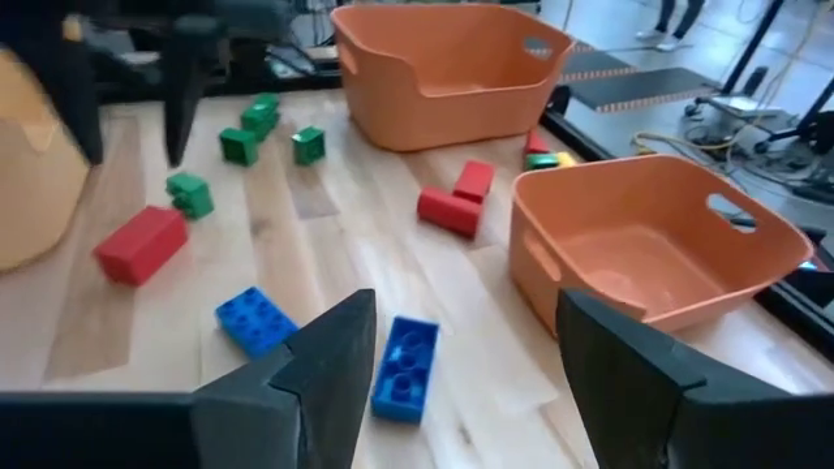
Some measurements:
Q: how far forward along the gripper's pointing direction is the blue brick relative to the finger tips
Report lengths in cm. No need to be exact.
A: 13 centimetres
Q: What lateral correction lines the TCP up with the blue brick, in cm? No need to be exact.
A: Left by 2 centimetres
Q: My hand camera: how far up or down to the blue brick from my aim, in cm? No need to be exact.
A: Down by 12 centimetres
